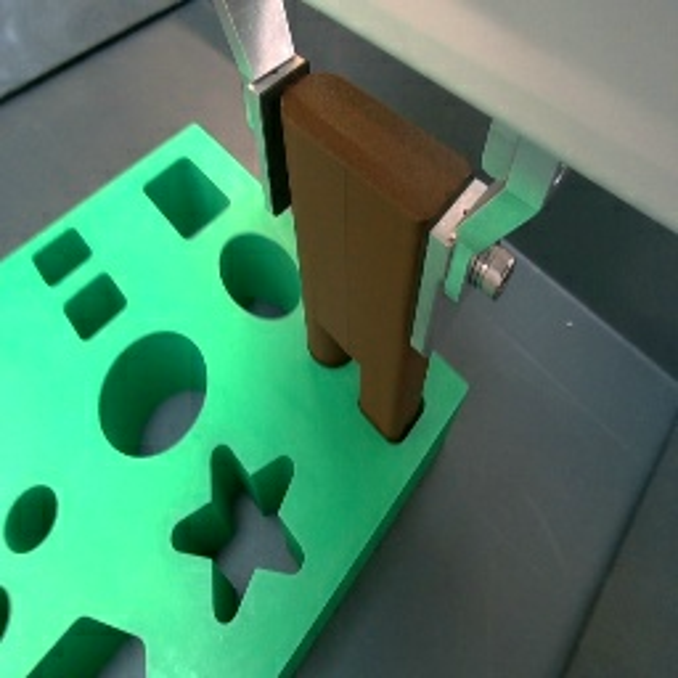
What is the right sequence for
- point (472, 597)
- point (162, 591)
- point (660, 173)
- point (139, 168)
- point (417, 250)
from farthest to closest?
point (139, 168) > point (472, 597) > point (162, 591) > point (417, 250) > point (660, 173)

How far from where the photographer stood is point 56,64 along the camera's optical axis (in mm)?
396

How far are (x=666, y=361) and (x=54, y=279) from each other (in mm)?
393

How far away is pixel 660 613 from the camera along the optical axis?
0.199 meters

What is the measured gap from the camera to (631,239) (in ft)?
0.832

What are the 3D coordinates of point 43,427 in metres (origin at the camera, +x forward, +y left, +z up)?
(0.196, 0.138, -0.032)

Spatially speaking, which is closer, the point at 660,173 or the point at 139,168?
the point at 660,173

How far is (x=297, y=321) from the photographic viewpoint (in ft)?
0.733

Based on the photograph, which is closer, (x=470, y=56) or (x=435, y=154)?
(x=470, y=56)

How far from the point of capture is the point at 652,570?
208 mm

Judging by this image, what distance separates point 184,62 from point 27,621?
379mm

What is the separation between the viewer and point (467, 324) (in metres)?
0.285

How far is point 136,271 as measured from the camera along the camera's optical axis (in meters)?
0.236

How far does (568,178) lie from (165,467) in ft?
0.891

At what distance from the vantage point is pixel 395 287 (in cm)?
12.8

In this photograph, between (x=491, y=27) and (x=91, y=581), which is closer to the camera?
(x=491, y=27)

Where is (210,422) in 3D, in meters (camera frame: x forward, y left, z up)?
(0.199, 0.058, -0.030)

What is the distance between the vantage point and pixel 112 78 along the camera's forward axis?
0.392m

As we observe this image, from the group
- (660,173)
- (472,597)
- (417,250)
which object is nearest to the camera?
(660,173)

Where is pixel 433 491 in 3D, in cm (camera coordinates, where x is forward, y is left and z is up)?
(23.7, -5.8, -6.6)

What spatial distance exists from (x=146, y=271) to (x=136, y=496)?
3.90 inches

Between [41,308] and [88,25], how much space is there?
299 millimetres

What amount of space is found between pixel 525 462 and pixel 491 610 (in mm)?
69
